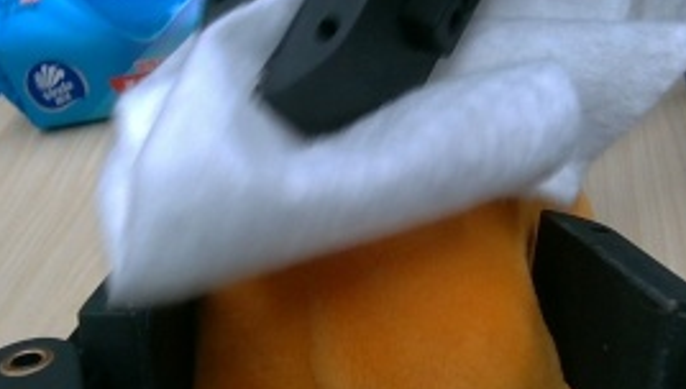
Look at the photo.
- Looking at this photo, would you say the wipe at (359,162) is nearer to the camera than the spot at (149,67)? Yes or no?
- yes
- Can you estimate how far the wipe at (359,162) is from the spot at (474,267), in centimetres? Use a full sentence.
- In the real scene, the spot at (474,267) and the wipe at (359,162) are separated by 2.4 centimetres, point to point.
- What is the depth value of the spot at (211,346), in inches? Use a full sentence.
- Seen from the camera, the spot at (211,346) lies at a depth of 3.1 inches.
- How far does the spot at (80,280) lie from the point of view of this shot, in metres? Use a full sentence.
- From the lens, the spot at (80,280) is about 0.241 metres away.
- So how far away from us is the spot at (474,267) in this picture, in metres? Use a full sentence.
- The spot at (474,267) has a depth from the camera of 0.077 metres.
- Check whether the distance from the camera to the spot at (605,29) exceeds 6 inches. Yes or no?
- no
